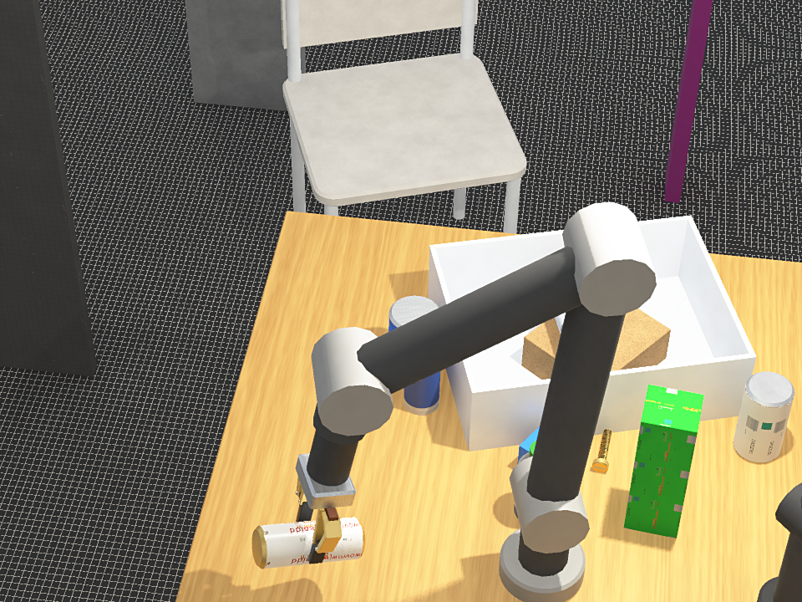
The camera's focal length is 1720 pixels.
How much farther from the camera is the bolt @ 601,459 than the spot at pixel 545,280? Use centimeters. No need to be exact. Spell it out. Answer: Fifty centimetres.
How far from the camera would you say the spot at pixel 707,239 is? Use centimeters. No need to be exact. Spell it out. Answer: Four hundred one centimetres.
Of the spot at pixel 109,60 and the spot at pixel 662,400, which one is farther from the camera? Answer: The spot at pixel 109,60.
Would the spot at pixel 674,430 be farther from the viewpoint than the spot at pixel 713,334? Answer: No.
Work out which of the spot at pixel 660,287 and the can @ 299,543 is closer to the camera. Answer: The can @ 299,543.
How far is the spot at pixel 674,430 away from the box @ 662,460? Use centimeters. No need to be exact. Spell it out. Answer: Six centimetres.
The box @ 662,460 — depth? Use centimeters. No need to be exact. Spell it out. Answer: Two hundred nineteen centimetres.
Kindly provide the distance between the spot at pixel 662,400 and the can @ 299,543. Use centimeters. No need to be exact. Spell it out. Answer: Forty-nine centimetres.
